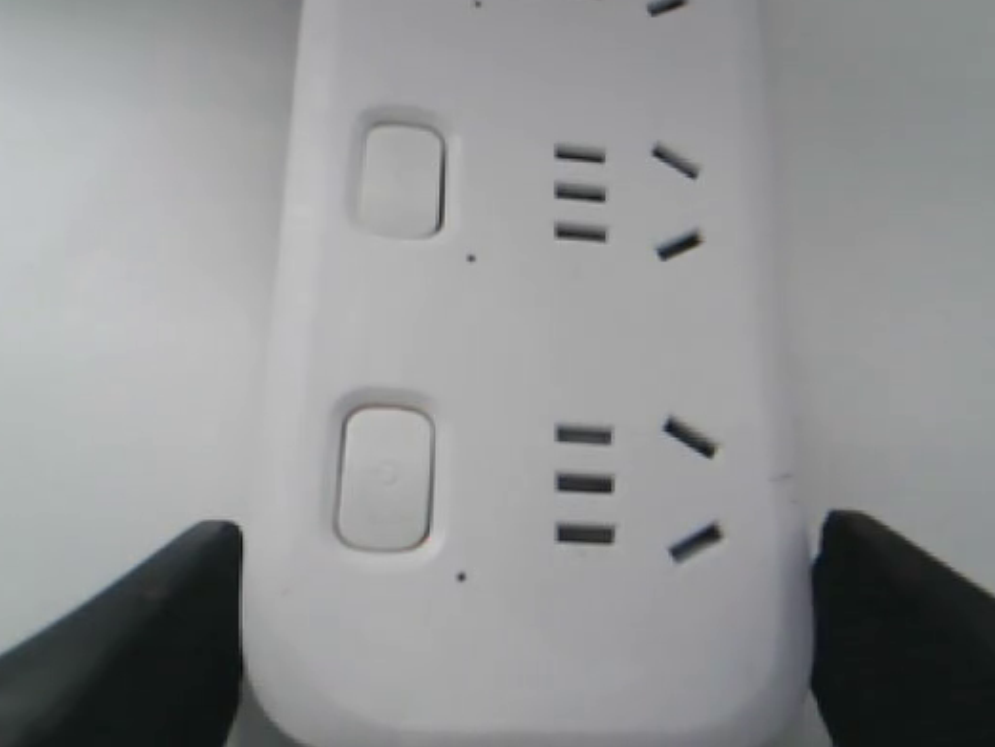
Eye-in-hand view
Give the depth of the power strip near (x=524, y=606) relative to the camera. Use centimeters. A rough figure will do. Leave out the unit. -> 11
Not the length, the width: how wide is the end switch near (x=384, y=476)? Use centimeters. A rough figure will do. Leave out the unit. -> 1
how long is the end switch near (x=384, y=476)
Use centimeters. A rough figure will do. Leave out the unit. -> 2
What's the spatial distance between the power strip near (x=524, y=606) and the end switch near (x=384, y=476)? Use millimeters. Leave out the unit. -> 23
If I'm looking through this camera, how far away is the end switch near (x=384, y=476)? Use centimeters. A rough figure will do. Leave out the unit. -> 12
